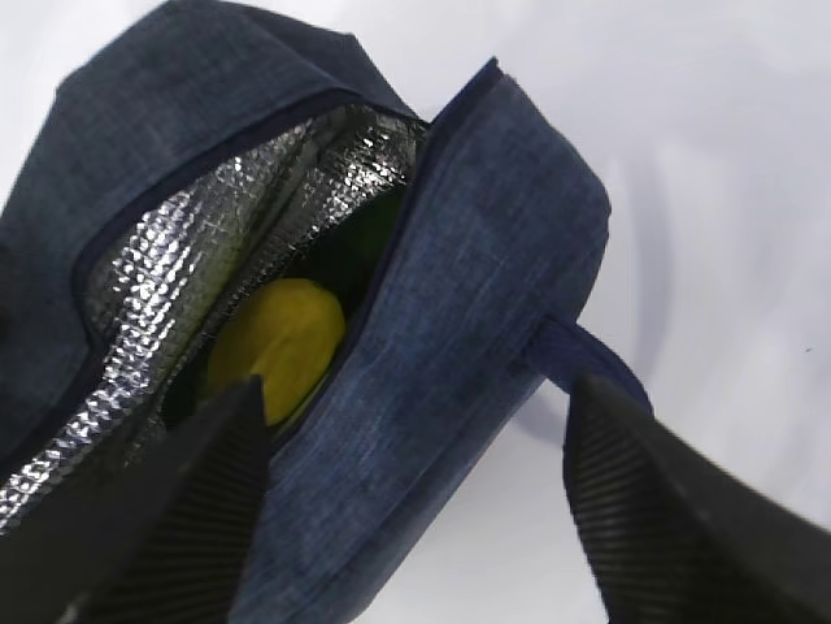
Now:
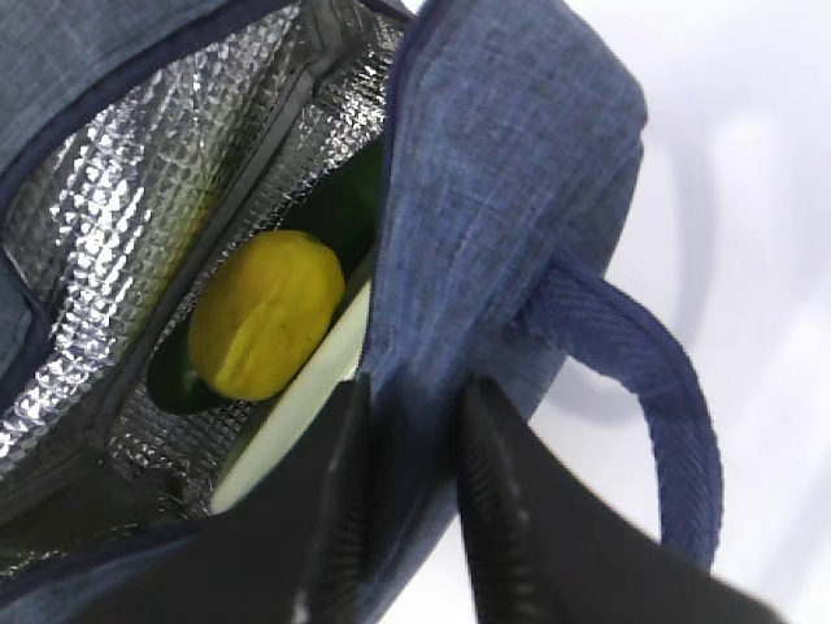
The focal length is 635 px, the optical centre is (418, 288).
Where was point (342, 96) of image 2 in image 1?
[342, 162]
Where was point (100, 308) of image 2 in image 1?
[145, 344]
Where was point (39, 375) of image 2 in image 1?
[89, 400]
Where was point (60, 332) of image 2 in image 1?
[109, 363]
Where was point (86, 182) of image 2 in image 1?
[145, 242]
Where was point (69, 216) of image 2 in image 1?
[128, 268]
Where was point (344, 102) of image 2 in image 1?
[344, 167]
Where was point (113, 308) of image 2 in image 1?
[156, 344]
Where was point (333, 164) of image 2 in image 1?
[333, 220]
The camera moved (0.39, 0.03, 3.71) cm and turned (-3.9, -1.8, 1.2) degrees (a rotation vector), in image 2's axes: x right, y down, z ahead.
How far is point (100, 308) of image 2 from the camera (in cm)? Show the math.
In image 1: (145, 344)
Lens distortion: small
Corrected for the turn = (145, 344) rotated by (3.9, 1.8, -1.2) degrees = (170, 306)
Shift in x = 170 - 100 = 70 px
Pixels from centre = 170 - 418 = -248 px
Depth = (focal length · move right - pixels from centre · move ahead) / shift = (635 · 0.39 - (-248) · 3.71) / 70 = (247.65 - (-920.08)) / 70 = 1167.73 / 70 = 16.7 cm
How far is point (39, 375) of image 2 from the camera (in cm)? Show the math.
In image 1: (89, 400)
Lens distortion: small
Corrected for the turn = (89, 400) rotated by (3.9, 1.8, -1.2) degrees = (119, 361)
Shift in x = 119 - 39 = 80 px
Pixels from centre = 119 - 418 = -299 px
Depth = (focal length · move right - pixels from centre · move ahead) / shift = (635 · 0.39 - (-299) · 3.71) / 80 = (247.65 - (-1109.29)) / 80 = 1356.94 / 80 = 17.0 cm
